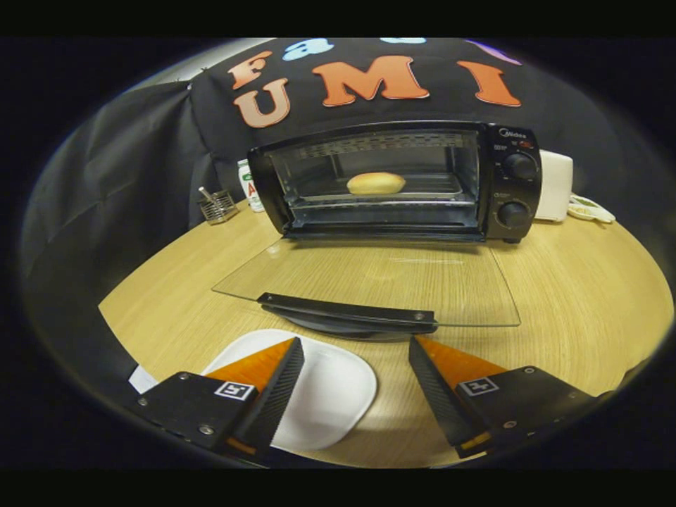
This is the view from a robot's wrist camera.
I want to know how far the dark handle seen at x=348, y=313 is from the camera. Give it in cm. 16.0 cm.
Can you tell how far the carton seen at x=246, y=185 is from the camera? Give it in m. 0.465 m.
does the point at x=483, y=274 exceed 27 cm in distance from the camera No.
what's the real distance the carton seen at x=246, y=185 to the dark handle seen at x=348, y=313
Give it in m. 0.484 m.
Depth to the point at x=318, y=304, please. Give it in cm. 17.4 cm.
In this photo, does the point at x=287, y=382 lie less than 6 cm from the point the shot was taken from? No.
